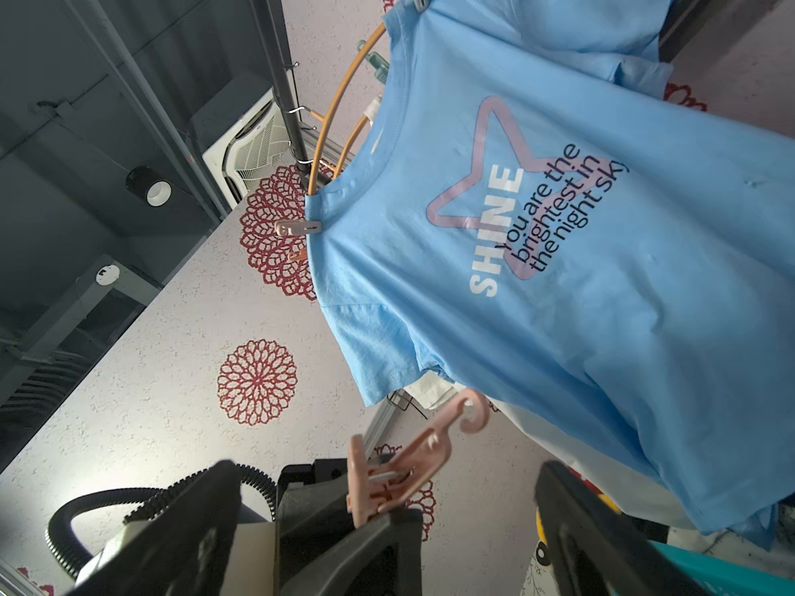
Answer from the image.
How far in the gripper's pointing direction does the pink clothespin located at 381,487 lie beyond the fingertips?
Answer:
Roughly 2.1 cm
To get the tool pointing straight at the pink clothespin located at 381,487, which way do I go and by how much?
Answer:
0.4 cm to the left / 3.3 cm down
